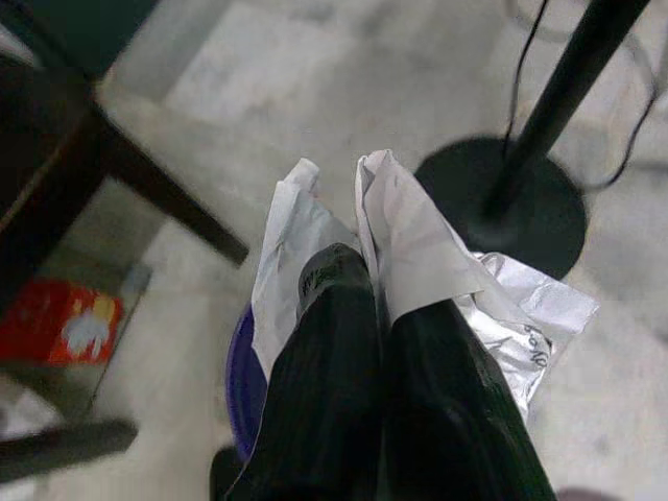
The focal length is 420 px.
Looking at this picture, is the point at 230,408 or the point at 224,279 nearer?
the point at 230,408

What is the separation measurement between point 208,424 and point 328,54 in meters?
0.701

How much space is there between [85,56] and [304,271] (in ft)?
3.072

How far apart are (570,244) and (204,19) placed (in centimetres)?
82.2

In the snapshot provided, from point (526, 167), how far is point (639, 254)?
0.304 meters

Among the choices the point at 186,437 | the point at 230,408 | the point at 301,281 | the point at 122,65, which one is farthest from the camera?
the point at 122,65

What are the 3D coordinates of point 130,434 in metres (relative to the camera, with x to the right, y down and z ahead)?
(-0.316, 0.292, 0.664)

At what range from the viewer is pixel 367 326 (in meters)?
0.063

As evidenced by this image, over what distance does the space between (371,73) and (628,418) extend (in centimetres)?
70.2

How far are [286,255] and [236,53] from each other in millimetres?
861

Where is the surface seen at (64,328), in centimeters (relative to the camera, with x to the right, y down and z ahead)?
(-38.0, 11.3, 60.0)

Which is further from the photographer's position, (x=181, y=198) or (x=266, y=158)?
(x=266, y=158)

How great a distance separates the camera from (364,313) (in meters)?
0.064

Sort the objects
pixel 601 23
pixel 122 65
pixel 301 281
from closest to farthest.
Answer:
pixel 301 281
pixel 601 23
pixel 122 65

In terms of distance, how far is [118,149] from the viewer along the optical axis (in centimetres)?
39.1

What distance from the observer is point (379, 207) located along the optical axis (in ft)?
0.307

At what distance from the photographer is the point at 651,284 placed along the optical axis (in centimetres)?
64.3

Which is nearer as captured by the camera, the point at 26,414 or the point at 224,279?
the point at 26,414

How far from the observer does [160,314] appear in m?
0.736

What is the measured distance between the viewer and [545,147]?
0.470m

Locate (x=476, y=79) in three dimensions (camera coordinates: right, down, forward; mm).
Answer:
(267, -314, 788)

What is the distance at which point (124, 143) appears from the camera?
395 millimetres

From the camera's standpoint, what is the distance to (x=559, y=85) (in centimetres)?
39.0
